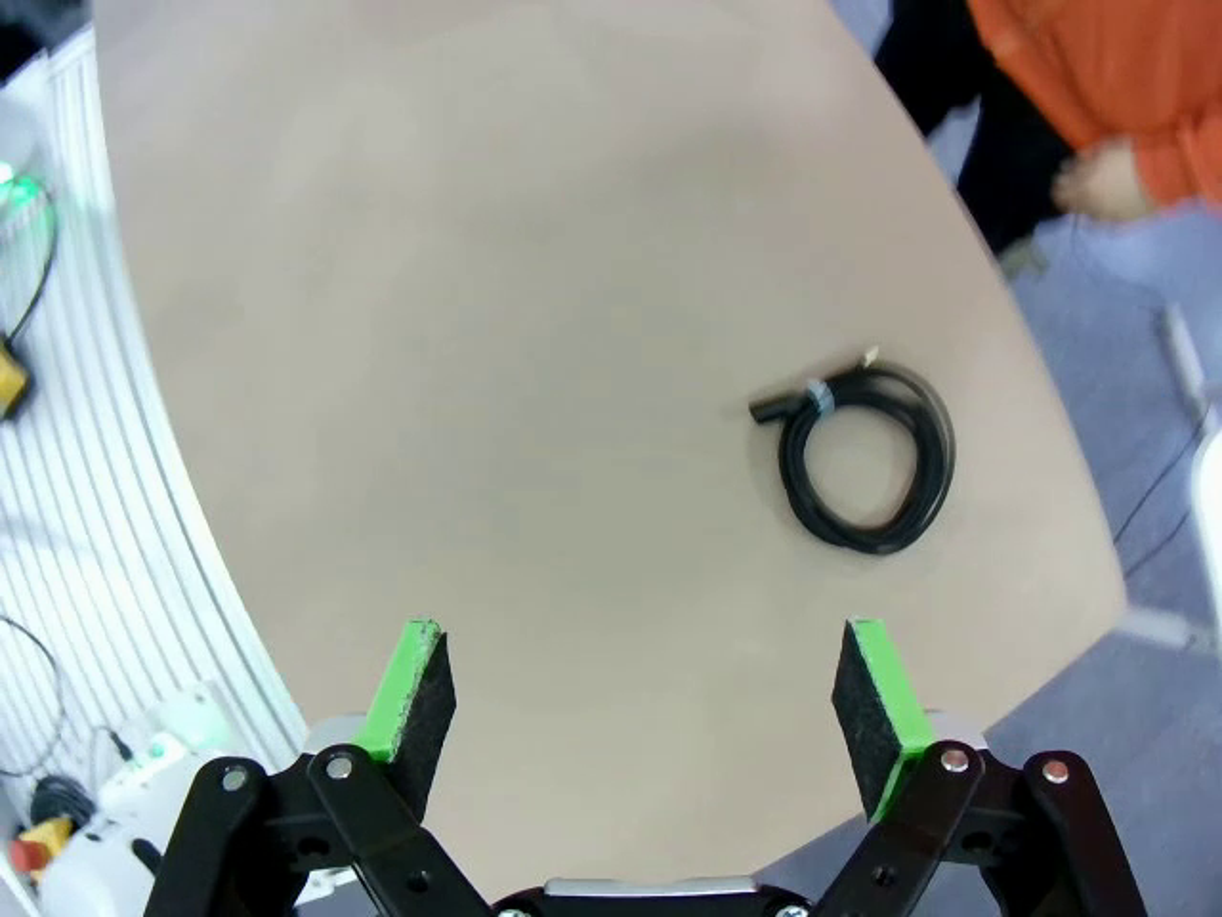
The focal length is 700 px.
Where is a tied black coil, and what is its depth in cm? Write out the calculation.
Location: (888, 390)
Edge pixels: (835, 374), (899, 548)
Size in the image = √((899 - 835)² + (548 - 374)²) = 185 px
Real size ≈ 12.3 cm
Depth = focal length × real size / size in the image = 700 × 12.3 / 185 = 46.5 cm
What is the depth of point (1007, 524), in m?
0.457
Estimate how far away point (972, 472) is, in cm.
45.6
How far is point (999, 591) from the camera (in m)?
0.455
